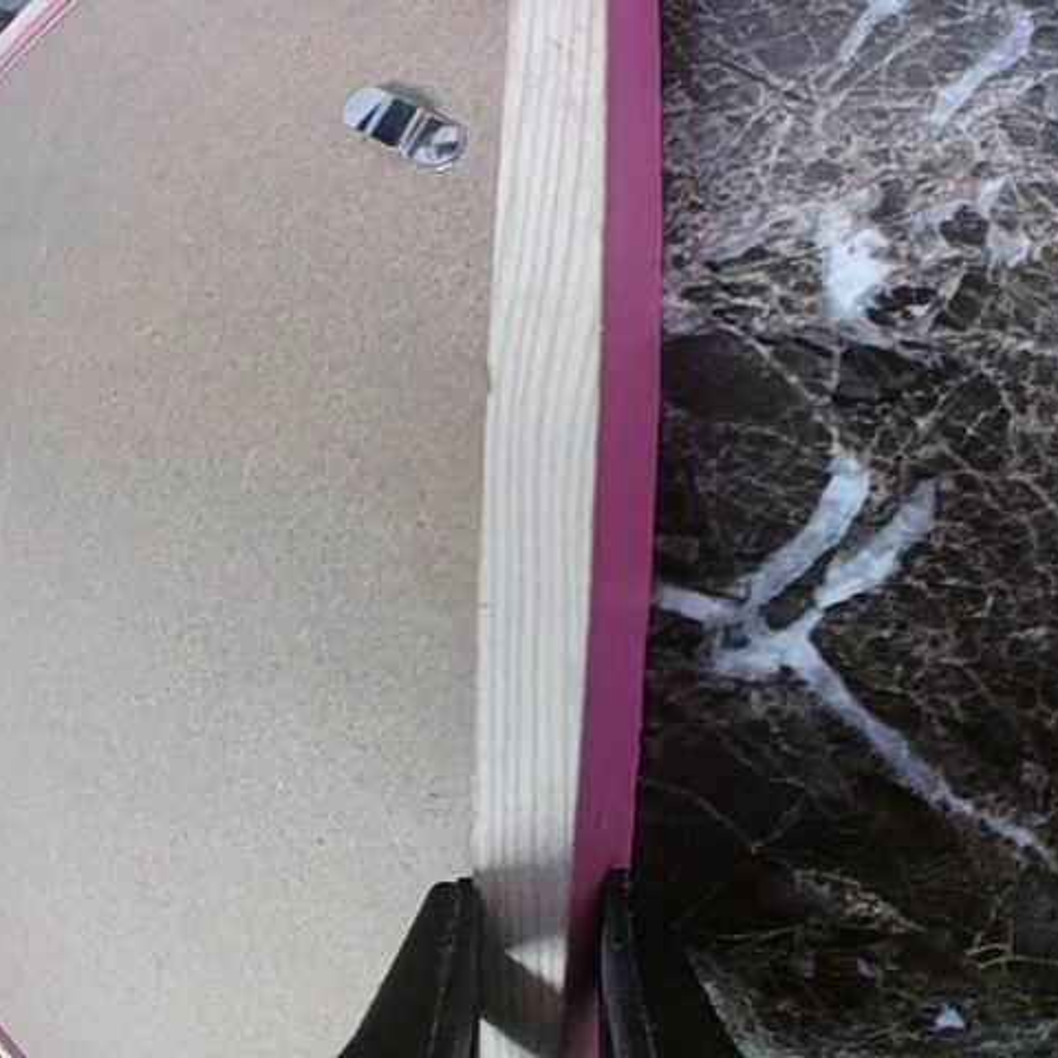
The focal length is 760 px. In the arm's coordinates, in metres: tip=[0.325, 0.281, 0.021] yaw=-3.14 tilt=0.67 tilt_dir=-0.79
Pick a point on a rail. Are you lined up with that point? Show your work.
Rail: at (554, 441)
Spot straight below the gripper: (541, 913)
Error right in the image ≈ 0.008 m
Error up in the image ≈ 0.061 m
Image right, in the arm's axes = (cos(yaw), sin(yaw)) = (cos(-3.14), sin(-3.14)) = (-1.000, -0.002)
Image up, in the arm's axes = (-sin(yaw), cos(yaw)) = (0.002, -1.000)
Move = error right * image right + error up * image up = 0.008 * (-1.000, -0.002) + 0.061 * (0.002, -1.000) = (-0.008, -0.061) m
Target = tip + move = (0.325, 0.281) + (-0.008, -0.061) = (0.317, 0.220) m
Length of the move = sqrt((-0.008)^2 + (-0.061)^2) = 0.062 m
Lined up (within 0.02 m)? 0.062 >= 0.02, so no
